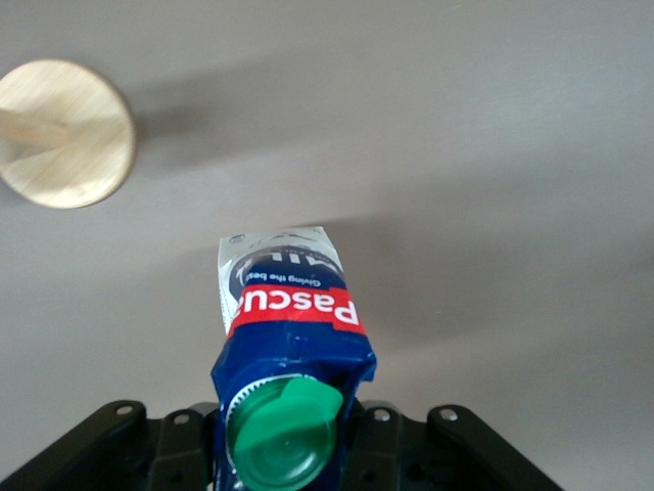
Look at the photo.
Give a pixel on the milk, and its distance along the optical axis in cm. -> (291, 338), 12.4 centimetres
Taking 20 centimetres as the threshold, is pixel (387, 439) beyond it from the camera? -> no
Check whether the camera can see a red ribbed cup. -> no
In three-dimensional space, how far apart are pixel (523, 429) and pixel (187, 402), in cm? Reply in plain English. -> Between pixel (523, 429) and pixel (187, 402), the distance is 34.2 centimetres.
